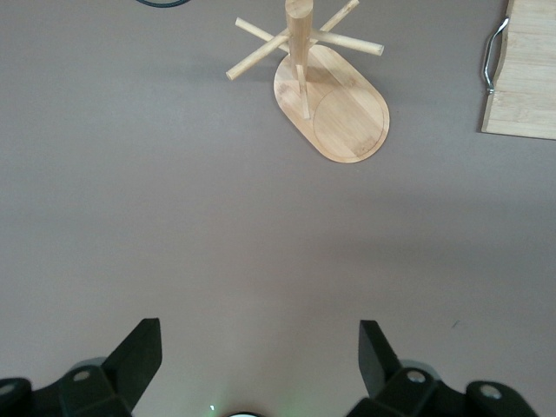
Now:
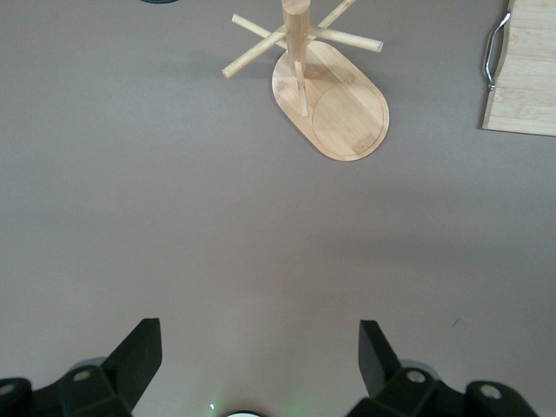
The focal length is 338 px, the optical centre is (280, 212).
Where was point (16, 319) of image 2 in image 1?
[17, 319]
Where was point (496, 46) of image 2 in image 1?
[495, 51]
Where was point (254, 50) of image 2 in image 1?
[257, 53]
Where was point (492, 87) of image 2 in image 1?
[490, 91]
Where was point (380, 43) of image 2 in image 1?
[380, 47]
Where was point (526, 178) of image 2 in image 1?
[525, 181]
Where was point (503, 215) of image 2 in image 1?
[502, 218]
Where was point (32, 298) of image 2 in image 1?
[34, 298]
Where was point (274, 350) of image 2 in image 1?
[274, 351]
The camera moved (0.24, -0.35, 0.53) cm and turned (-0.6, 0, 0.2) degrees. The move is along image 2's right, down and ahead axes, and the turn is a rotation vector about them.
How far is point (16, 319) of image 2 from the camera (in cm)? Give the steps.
In image 1: (17, 319)
Lens distortion: small
Corrected for the turn = (17, 319) rotated by (0.6, 0, -0.2) degrees = (18, 316)
Parallax in y = 316 - 319 = -3 px, too small to triangulate
Depth by eye ≈ 68.0 cm
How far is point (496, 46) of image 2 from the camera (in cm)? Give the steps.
In image 1: (495, 51)
Lens distortion: small
Corrected for the turn = (495, 51) rotated by (0.6, 0, -0.2) degrees = (496, 46)
Parallax in x = 496 - 496 = 0 px, too small to triangulate
Depth by eye ≈ 53.6 cm
